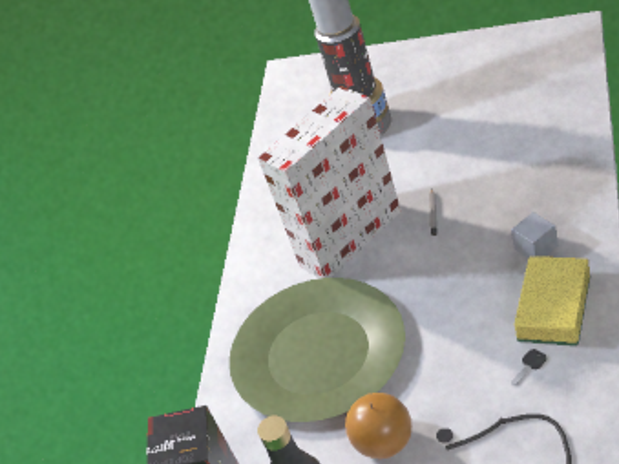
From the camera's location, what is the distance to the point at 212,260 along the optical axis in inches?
115.39

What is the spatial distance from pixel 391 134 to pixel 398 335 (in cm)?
40.9

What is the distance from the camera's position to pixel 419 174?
1.637 m

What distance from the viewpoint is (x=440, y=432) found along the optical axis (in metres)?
1.317

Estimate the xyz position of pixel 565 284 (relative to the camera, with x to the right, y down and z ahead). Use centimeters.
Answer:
(31.5, 6.5, 138.3)

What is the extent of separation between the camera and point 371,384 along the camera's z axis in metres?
1.376

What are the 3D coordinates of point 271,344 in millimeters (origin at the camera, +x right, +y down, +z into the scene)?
(-51, 150, 1475)

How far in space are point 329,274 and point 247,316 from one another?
0.419 ft

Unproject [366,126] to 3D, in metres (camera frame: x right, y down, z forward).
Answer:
(0.074, -0.137, 1.463)

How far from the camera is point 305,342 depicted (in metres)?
1.463

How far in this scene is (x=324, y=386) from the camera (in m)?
1.405

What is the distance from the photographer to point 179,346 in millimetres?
2747

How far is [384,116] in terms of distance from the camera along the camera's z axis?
170.0 cm

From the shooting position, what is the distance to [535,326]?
53.18 inches
